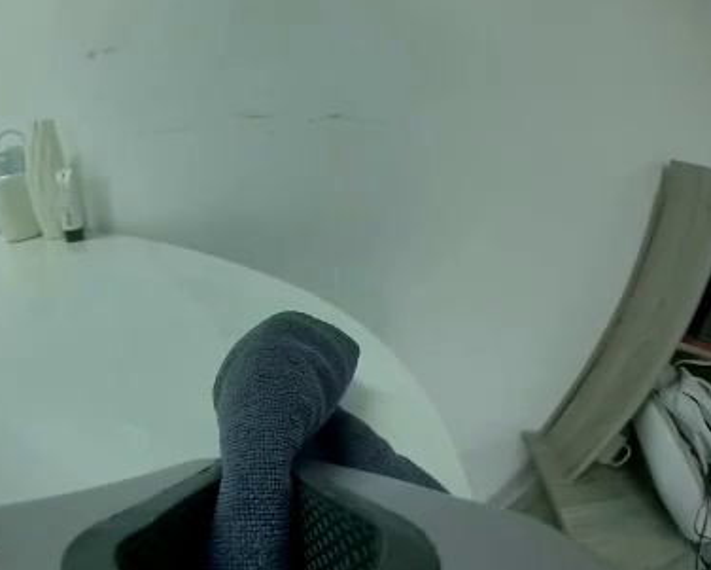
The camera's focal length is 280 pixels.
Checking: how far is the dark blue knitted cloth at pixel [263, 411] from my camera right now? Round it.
9 centimeters

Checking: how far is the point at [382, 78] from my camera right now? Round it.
36 centimeters

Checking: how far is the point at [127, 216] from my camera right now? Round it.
38 centimeters

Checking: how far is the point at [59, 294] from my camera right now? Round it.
18 centimeters

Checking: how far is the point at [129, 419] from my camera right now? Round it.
10 centimeters

